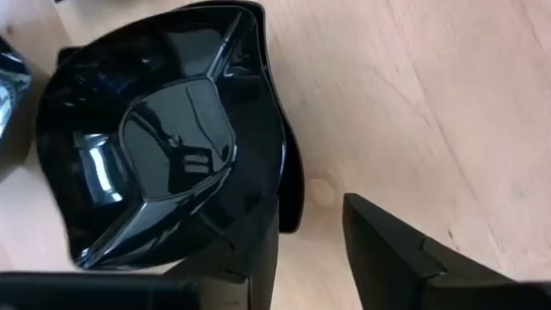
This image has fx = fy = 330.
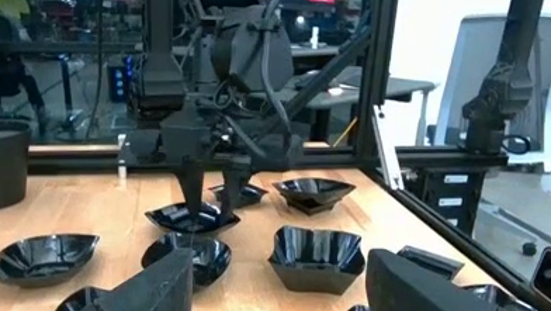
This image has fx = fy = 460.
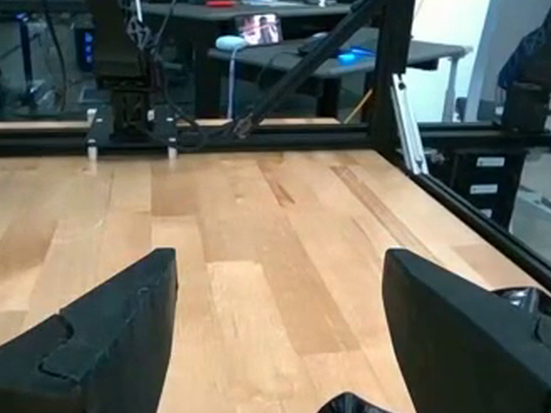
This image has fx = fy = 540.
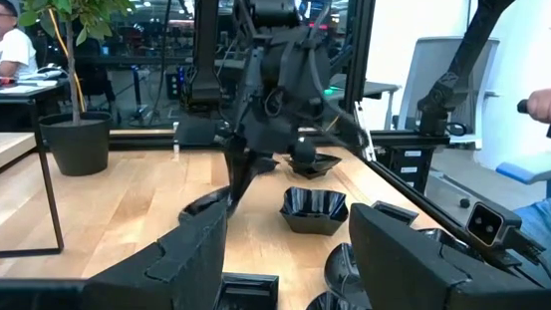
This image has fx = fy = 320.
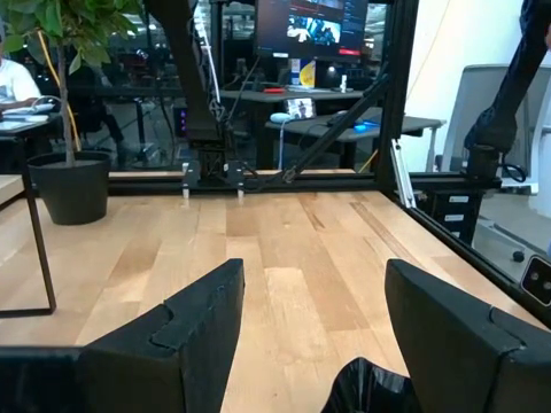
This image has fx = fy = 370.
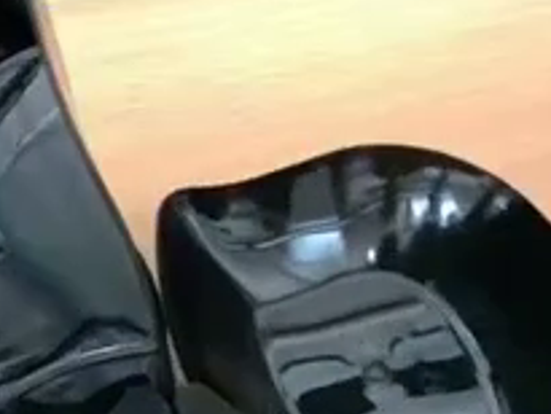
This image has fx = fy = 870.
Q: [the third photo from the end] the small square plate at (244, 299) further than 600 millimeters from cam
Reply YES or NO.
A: NO
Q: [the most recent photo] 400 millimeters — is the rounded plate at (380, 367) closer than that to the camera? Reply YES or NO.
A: YES
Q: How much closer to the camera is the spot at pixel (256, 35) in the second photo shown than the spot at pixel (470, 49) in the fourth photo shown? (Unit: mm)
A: 285 millimeters
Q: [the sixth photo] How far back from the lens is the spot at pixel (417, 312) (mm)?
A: 188 millimeters
